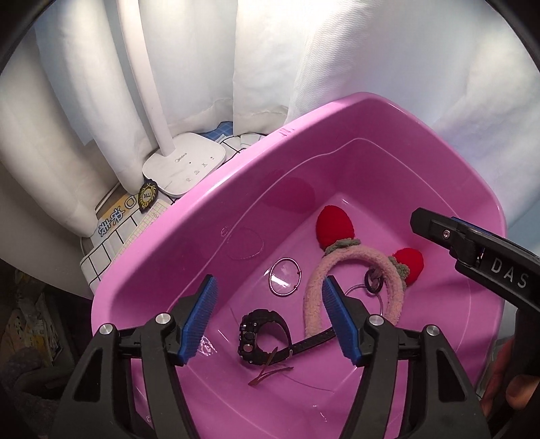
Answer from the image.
Input: How far away does the pink plastic basin located at (189,256) sit from the point where this was shot, in centimeters? No need to be exact. Leave out the unit.
Output: 13
Input: Give the range difference of the checked cloth located at (101,253) relative to the brown hair clip located at (254,381). [centimeters] No need to be exact. Leave out the unit.
Output: 7
Input: What's the camera's distance to the black-and-gold badge located at (147,198), in centimeters? No need to be exact. Leave out the unit.
Output: 32
Input: Of the two, the surface at (179,157) and the surface at (306,297), which is closest to the camera?
Output: surface at (306,297)
Input: Checking: how far is the surface at (200,317) from my camera right now, in centimeters? No need to be exact. Leave out the unit.
Output: 9
Input: Which would the camera see as farther away: the surface at (144,316) or the surface at (257,376)?
Output: surface at (257,376)
Input: Depth estimate for the surface at (369,208), please. [centimeters] No need to be exact. Leave out the unit.
Output: 32
Input: how far away is the surface at (122,165) from the camera in this shot
[centimeters] No need to be exact. Leave out the unit.
Output: 27
